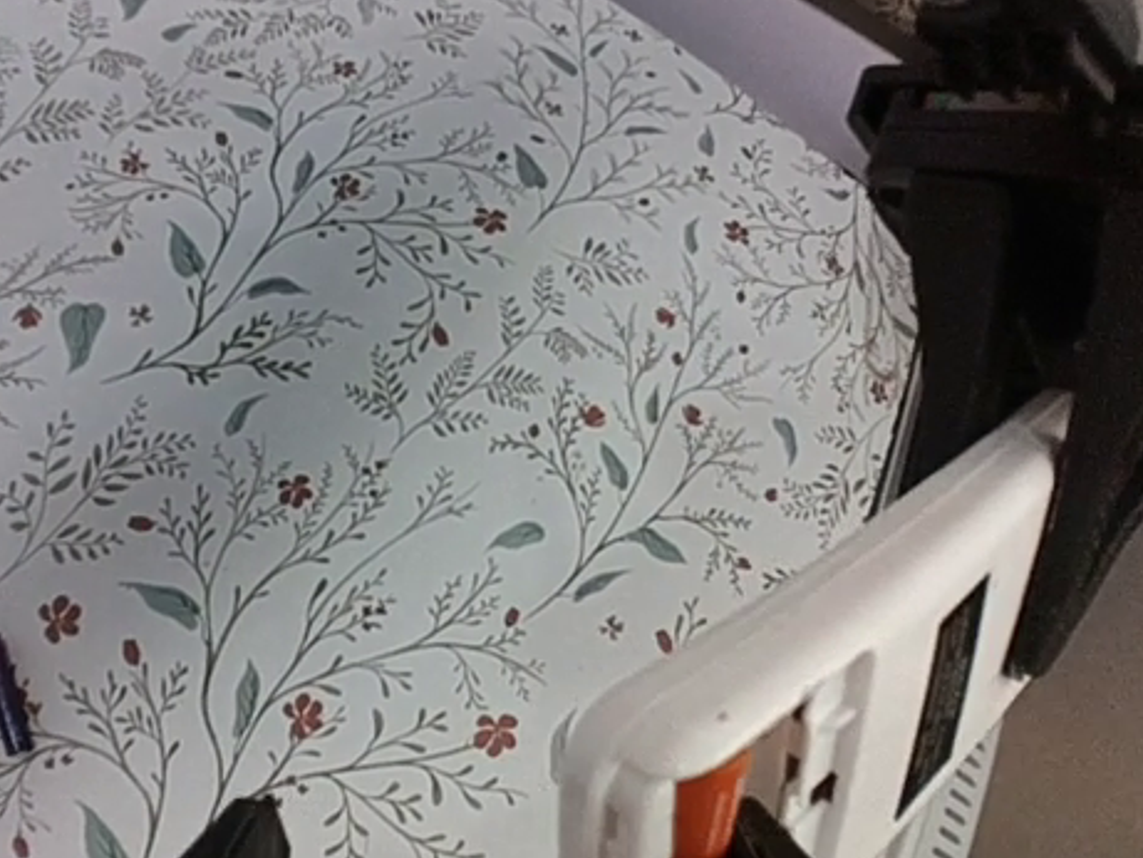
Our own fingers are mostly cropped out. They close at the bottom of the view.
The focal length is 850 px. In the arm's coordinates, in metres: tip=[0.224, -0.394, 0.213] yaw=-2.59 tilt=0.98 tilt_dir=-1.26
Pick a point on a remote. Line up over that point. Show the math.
Remote: at (871, 670)
Spot straight below the gripper: (493, 847)
Error right in the image ≈ 0.033 m
Error up in the image ≈ 0.017 m
Image right, in the arm's axes = (cos(yaw), sin(yaw)) = (cos(-2.59), sin(-2.59)) = (-0.852, -0.524)
Image up, in the arm's axes = (-sin(yaw), cos(yaw)) = (0.524, -0.852)
Move = error right × image right + error up × image up = 0.033 × (-0.852, -0.524) + 0.017 × (0.524, -0.852) = (-0.019, -0.032) m
New position = tip + move = (0.224, -0.394) + (-0.019, -0.032) = (0.205, -0.426) m
Length of the move = √((-0.019)² + (-0.032)²) = 0.037 m
Already lined up (within 0.02 m)? 0.037 ≥ 0.02, so no
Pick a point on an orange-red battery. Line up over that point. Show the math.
Orange-red battery: at (710, 844)
Spot straight below the gripper: (493, 847)
Error right in the image ≈ 0.014 m
Error up in the image ≈ 0.000 m
Image right, in the arm's axes = (cos(yaw), sin(yaw)) = (cos(-2.59), sin(-2.59)) = (-0.852, -0.524)
Image up, in the arm's axes = (-sin(yaw), cos(yaw)) = (0.524, -0.852)
Move = error right × image right + error up × image up = 0.014 × (-0.852, -0.524) + 0.000 × (0.524, -0.852) = (-0.012, -0.007) m
New position = tip + move = (0.224, -0.394) + (-0.012, -0.007) = (0.212, -0.401) m
Length of the move = √((-0.012)² + (-0.007)²) = 0.014 m
Already lined up (within 0.02 m)? 0.014 < 0.02, so yes
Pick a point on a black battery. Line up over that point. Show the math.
Black battery: at (3, 693)
Spot straight below the gripper: (493, 847)
Error right in the image ≈ -0.108 m
Error up in the image ≈ 0.036 m
Image right, in the arm's axes = (cos(yaw), sin(yaw)) = (cos(-2.59), sin(-2.59)) = (-0.852, -0.524)
Image up, in the arm's axes = (-sin(yaw), cos(yaw)) = (0.524, -0.852)
Move = error right × image right + error up × image up = -0.108 × (-0.852, -0.524) + 0.036 × (0.524, -0.852) = (0.111, 0.026) m
New position = tip + move = (0.224, -0.394) + (0.111, 0.026) = (0.335, -0.368) m
Length of the move = √(0.111² + 0.026²) = 0.114 m
Already lined up (within 0.02 m)? 0.114 ≥ 0.02, so no
